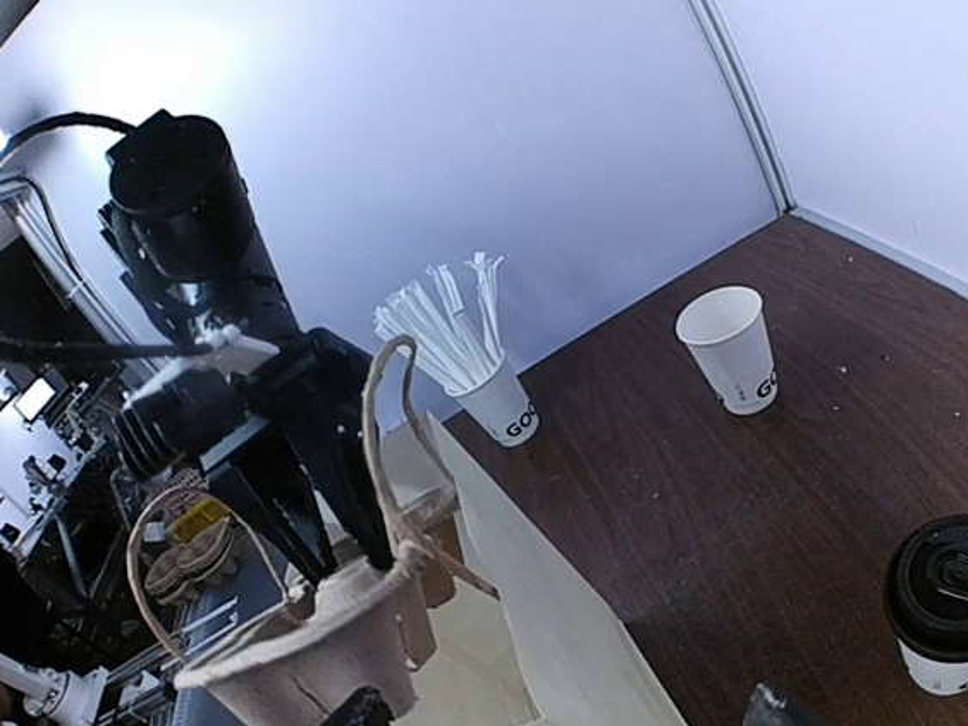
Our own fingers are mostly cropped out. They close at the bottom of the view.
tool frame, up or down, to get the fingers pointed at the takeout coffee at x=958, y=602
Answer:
Shift down.
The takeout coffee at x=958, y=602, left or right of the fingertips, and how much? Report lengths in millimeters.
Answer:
About 205 mm right.
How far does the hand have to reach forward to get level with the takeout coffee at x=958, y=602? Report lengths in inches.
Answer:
About 4.7 in along the axis.
